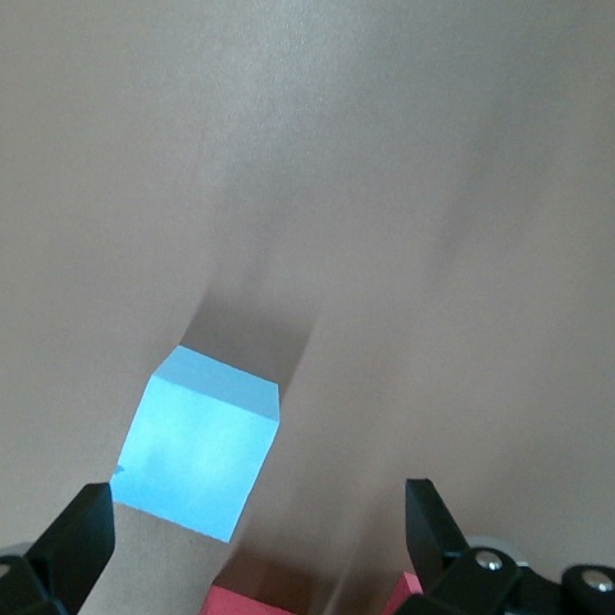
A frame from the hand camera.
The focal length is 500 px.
| the blue block at (205, 423) left or right of hand | left |
| range to the blue block at (205, 423) (cm) | 21.5 |
